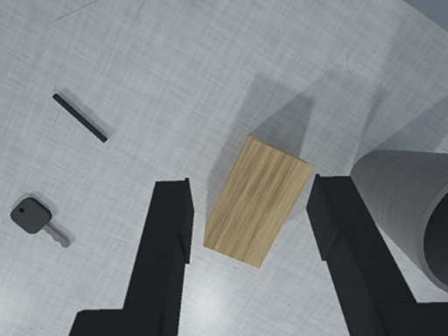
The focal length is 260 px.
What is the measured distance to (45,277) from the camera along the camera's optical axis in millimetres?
217

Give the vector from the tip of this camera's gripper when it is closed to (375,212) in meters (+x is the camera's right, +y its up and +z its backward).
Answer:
(0.082, -0.016, -0.046)

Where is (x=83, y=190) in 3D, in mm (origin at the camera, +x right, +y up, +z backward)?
(-109, -17, -200)

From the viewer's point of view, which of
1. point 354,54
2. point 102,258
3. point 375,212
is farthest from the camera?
point 102,258

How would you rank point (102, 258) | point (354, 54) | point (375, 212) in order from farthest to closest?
point (102, 258)
point (354, 54)
point (375, 212)

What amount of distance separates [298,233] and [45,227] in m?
0.202

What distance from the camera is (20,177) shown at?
0.196m

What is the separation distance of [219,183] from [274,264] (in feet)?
0.282

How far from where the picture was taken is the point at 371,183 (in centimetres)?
16.6

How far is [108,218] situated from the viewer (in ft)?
0.674

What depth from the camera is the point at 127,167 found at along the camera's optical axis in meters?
0.196

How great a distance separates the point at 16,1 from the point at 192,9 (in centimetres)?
11.5

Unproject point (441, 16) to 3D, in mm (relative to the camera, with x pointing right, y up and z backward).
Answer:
(763, 533, -906)

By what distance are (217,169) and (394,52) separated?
0.150 metres

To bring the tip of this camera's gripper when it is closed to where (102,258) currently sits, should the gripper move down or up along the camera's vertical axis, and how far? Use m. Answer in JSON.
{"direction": "down", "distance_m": 0.064}

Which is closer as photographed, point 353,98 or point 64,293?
point 353,98

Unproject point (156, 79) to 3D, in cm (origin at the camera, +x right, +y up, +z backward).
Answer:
(-4.8, 6.3, -18.2)

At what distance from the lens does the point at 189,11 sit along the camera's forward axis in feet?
0.565

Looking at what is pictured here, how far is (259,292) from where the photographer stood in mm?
224

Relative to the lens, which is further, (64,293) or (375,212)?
(64,293)

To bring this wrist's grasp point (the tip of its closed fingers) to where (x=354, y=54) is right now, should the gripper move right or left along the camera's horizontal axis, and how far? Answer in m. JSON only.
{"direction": "right", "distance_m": 0.080}

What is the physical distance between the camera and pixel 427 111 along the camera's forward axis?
191 mm

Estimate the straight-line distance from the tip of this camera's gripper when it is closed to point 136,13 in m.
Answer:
0.146

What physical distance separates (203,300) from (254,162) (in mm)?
139

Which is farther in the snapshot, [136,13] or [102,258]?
[102,258]

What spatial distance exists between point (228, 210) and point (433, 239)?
0.131m

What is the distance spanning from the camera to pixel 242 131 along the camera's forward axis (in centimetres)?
19.2
